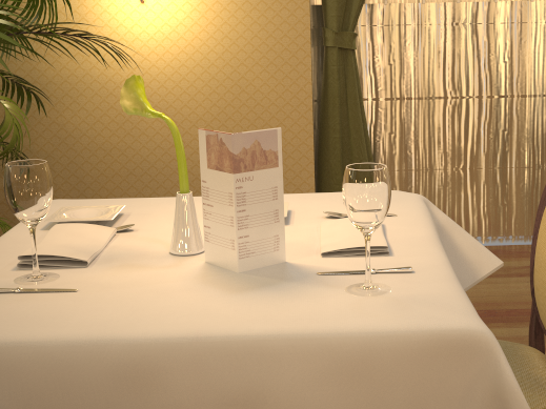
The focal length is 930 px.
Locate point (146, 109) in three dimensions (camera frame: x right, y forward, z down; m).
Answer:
(-0.26, 1.96, -0.20)

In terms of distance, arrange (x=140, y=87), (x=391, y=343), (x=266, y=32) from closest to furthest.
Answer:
(x=391, y=343), (x=140, y=87), (x=266, y=32)

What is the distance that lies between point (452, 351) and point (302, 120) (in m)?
3.16

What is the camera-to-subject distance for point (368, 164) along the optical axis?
1.68m

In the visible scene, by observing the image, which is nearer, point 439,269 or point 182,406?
point 182,406

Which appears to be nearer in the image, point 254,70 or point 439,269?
point 439,269

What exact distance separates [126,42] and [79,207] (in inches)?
91.1

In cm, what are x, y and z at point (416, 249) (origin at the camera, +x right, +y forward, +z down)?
(30, 195, 10)

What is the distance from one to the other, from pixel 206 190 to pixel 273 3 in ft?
9.05

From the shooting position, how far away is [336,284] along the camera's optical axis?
1733 millimetres

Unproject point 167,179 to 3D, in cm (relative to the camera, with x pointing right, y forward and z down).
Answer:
(-52, 468, -13)

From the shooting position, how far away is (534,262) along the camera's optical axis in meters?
2.16

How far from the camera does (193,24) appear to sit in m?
4.51

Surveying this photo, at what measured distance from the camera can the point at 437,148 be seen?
476 centimetres

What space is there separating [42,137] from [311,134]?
1.31 meters

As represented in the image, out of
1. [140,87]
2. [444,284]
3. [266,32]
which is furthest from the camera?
[266,32]

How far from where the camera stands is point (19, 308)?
1.68 m

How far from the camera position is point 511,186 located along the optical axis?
4.78 m

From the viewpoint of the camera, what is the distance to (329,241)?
200cm

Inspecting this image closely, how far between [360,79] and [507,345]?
9.07ft

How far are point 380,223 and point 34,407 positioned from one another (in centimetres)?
65

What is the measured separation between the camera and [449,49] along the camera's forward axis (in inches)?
183

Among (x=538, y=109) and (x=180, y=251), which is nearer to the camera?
(x=180, y=251)
